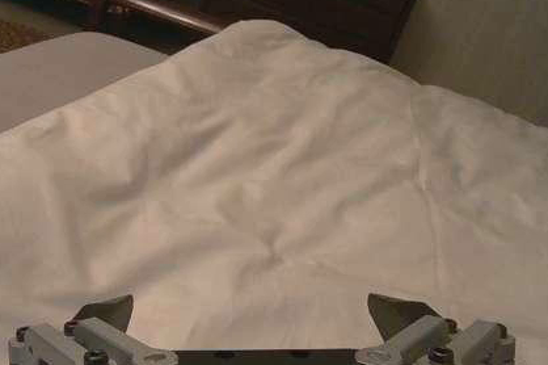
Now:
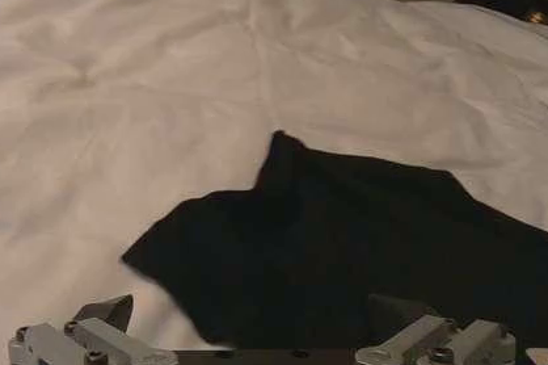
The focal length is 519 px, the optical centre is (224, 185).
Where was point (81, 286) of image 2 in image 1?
out of view
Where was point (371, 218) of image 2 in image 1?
out of view
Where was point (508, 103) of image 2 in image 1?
out of view
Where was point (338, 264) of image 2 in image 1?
out of view
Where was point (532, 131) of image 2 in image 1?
out of view
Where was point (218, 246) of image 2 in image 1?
out of view
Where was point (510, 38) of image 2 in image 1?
out of view
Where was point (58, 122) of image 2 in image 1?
[256, 315]
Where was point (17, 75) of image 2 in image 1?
[219, 254]
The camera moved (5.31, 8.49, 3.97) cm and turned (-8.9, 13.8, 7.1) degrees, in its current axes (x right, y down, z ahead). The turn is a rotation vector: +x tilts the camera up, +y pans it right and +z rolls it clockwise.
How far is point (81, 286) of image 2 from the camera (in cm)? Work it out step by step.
Same point in image 1: out of view, so can't triangulate
Estimated depth ≈ 25.9 cm
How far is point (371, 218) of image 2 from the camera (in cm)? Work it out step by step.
Same point in image 1: out of view, so can't triangulate
Estimated depth ≈ 39.7 cm
